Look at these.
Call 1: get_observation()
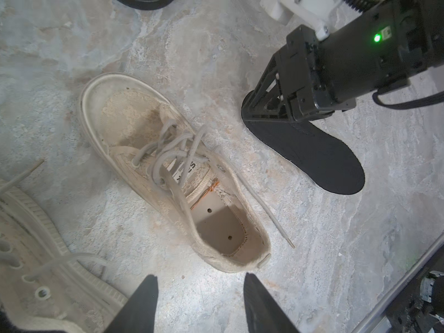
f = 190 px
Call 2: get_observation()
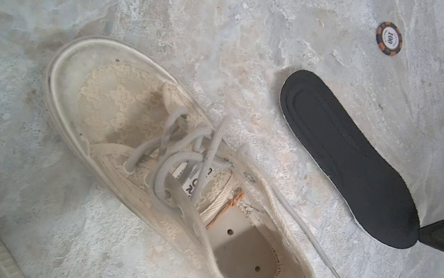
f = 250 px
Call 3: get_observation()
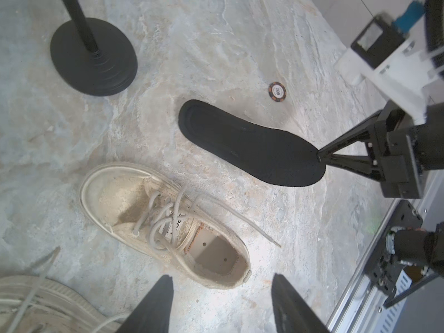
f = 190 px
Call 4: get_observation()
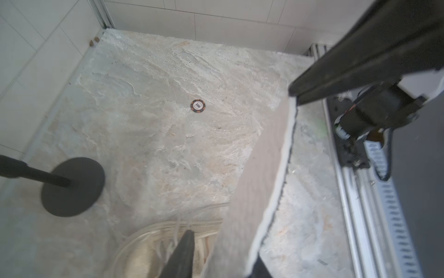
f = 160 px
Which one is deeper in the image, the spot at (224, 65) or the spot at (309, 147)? The spot at (224, 65), I'd say.
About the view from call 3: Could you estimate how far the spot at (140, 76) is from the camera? Maybe 12.1 inches.
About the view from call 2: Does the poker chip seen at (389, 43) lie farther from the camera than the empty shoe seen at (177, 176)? yes
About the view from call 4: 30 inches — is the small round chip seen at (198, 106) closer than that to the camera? yes
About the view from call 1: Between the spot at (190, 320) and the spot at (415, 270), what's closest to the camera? Looks like the spot at (190, 320).
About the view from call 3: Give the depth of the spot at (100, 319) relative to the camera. That's 8.8 inches.
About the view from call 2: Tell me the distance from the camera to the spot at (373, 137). The camera is 11.6 inches from the spot at (373, 137).
